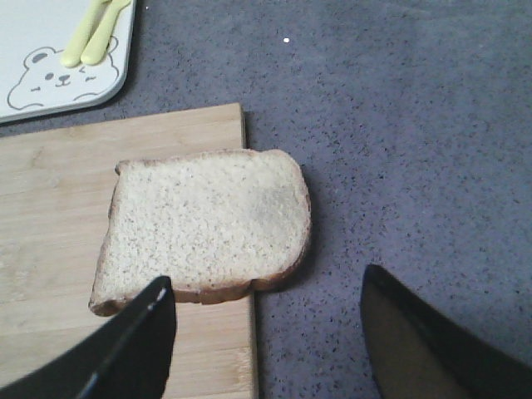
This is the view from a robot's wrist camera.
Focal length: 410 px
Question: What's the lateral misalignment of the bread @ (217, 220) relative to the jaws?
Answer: Close to 0.034 metres left.

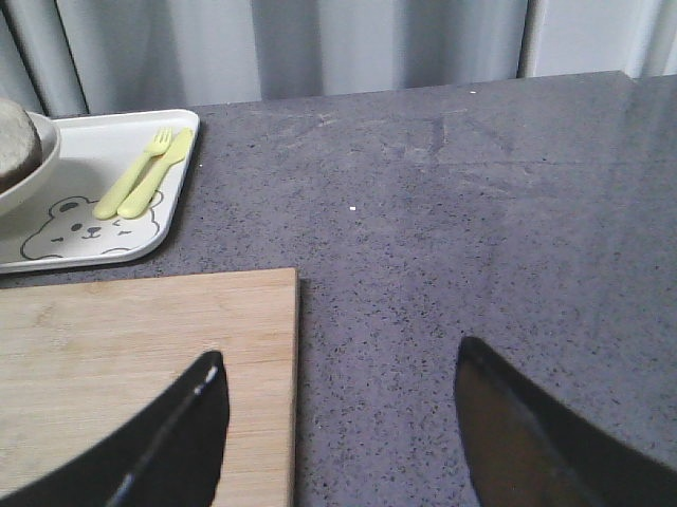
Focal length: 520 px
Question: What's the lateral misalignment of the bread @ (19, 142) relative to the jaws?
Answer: Close to 0.277 metres left.

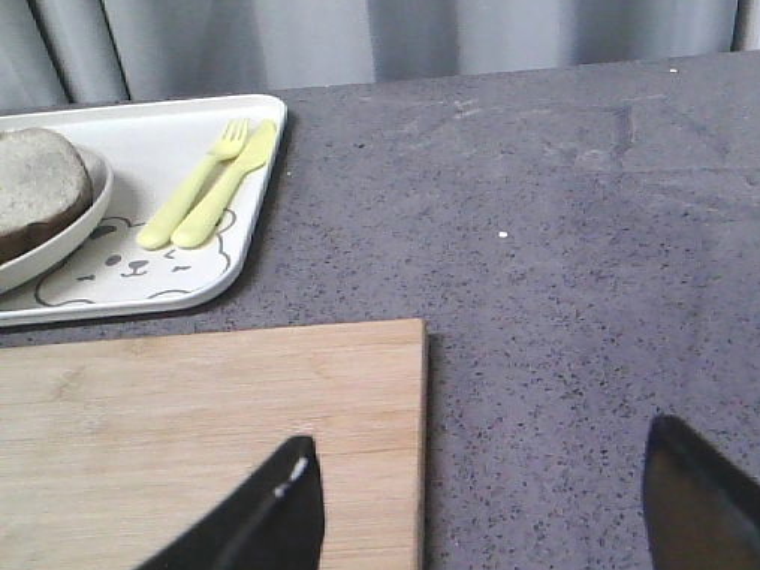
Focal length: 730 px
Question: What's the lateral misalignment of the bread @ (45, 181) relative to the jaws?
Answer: Close to 0.268 metres left.

